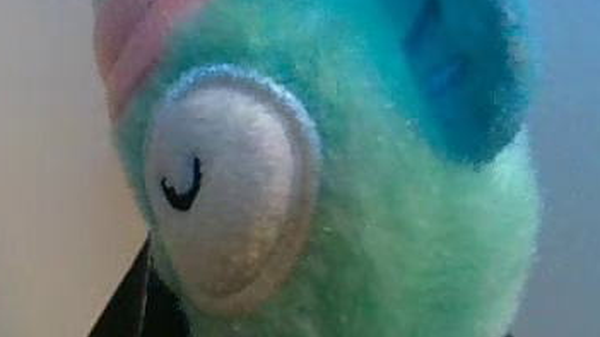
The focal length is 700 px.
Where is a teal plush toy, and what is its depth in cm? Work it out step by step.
Location: (311, 101)
Endpoints: (112, 125), (532, 77)
Apparent span = √((532 − 112)² + (125 − 77)²) = 423 px
Physical span ≈ 3.9 cm
Depth = focal length × physical span / apparent span = 700 × 3.9 / 423 = 6.5 cm
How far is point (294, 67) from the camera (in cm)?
6.0
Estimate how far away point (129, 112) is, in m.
0.07
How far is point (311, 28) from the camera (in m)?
0.06
